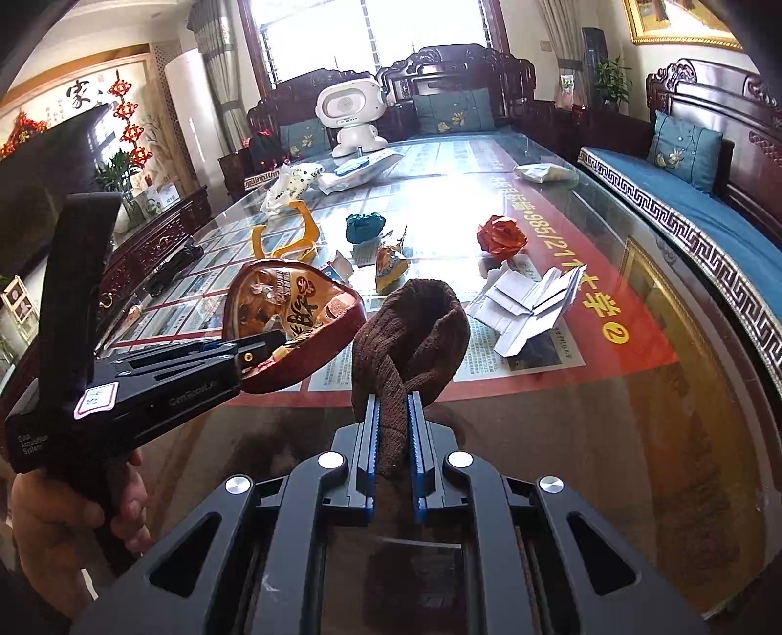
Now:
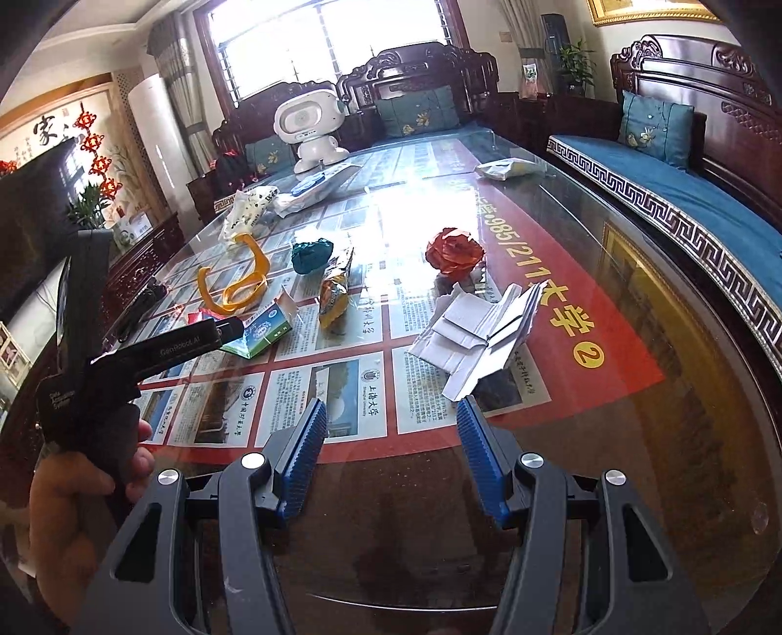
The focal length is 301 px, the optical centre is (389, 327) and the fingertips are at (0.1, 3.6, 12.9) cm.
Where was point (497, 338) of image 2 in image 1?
[541, 308]
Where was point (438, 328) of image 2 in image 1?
[490, 295]
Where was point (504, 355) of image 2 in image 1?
[550, 321]
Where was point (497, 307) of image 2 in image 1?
[540, 285]
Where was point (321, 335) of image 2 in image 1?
[376, 295]
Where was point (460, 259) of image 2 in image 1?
[507, 242]
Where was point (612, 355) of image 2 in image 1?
[635, 336]
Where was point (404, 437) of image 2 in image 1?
[459, 385]
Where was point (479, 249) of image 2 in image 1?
[523, 237]
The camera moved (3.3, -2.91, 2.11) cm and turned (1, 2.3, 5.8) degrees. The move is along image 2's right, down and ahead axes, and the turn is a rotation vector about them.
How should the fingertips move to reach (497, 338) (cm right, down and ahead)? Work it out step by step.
Same point in image 1: (541, 308)
Lens distortion: too large to triangulate
Depth by eye ≈ 18.1 cm
Right of the camera ≈ 6.8 cm
Down from the camera ≈ 0.7 cm
From the fingertips = (right, down, depth) − fingertips = (6.8, 0.7, 18.1) − (0.1, 3.6, 12.9) = (6.7, -2.9, 5.2) cm
Would closing now pinch that exact spot? no
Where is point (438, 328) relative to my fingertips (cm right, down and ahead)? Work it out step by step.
Same point in image 1: (490, 295)
Lens distortion: small
With the camera's turn undone = (490, 295) rotated by (-1, -2.3, -5.8) degrees = (473, 291)
Disparity in y = 291 − 328 = -37 px
Pixels from centre = 291 − 327 = -36 px
Depth = (focal length × move down − pixels from centre × move ahead) / disparity = (301 × (-2.91) − (-36) × 2.11) / (-37) = (-875.91 − (-75.96)) / (-37) = -799.95 / (-37) = 21.6 cm
Right of the camera = (x − centre x) × depth / focal length = (438 − 389) × 21.6 / 301 = 3.5 cm
Down from the camera = (y − centre y) × depth / focal length = (328 − 327) × 21.6 / 301 = 0.1 cm
From the fingertips = (right, down, depth) − fingertips = (3.5, 0.1, 21.6) − (0.1, 3.6, 12.9) = (3.4, -3.5, 8.7) cm
Would closing now pinch that exact spot? no
